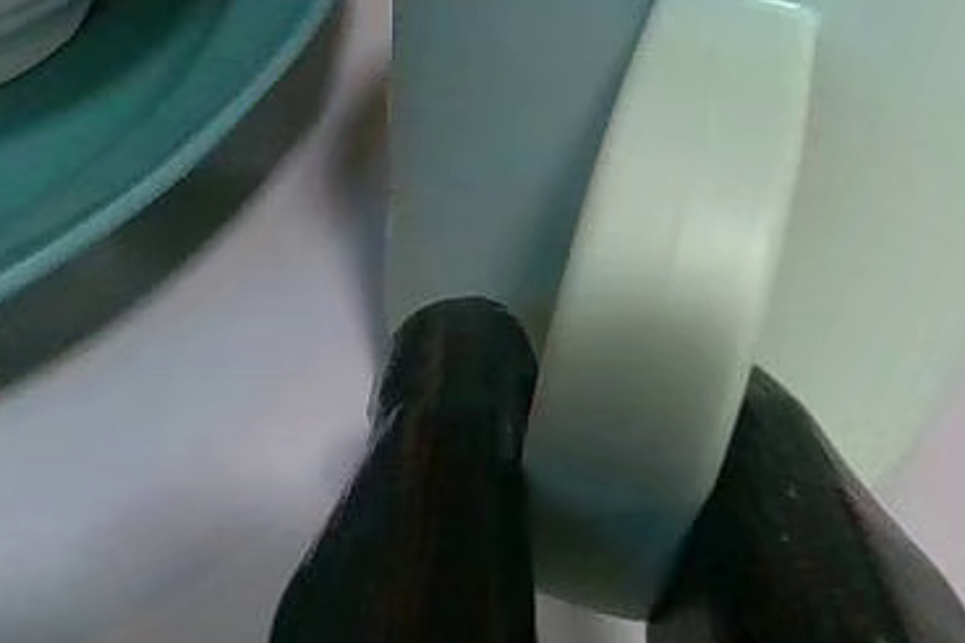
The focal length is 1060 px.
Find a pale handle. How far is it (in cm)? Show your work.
Pixel: (681, 226)
Opposite edges: (566, 272), (758, 322)
Span in pixels = sqrt((758 - 566)^2 + (322 - 272)^2) = 198 px
True span ≈ 1.3 cm
Distance from the camera = focal length * true span / span in pixels = 1060 * 1.3 / 198 = 7.0 cm
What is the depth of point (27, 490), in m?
0.137
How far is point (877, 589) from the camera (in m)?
0.062
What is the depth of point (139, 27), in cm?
18.4
